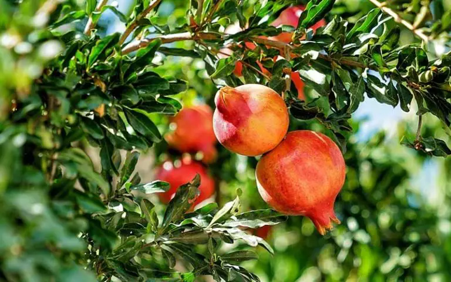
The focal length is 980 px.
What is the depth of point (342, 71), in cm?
94.0
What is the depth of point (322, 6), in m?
0.929
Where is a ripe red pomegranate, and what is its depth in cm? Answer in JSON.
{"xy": [303, 177], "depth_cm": 89.8}
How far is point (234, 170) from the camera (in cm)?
146.3
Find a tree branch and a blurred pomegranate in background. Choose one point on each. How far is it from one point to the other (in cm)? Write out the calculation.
Tree branch: pixel (168, 40), depth ≈ 96.0 cm
Blurred pomegranate in background: pixel (184, 178), depth ≈ 133.7 cm
Difference in the image plane ≈ 15.1 cm
Depth difference = 133.7 - 96.0 = 37.7 cm
Straight-line distance = sqrt(difference in the image plane^2 + depth difference^2) = sqrt(15.1^2 + 37.7^2) = 40.6 cm
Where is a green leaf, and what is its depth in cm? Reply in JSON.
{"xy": [255, 219], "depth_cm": 89.8}
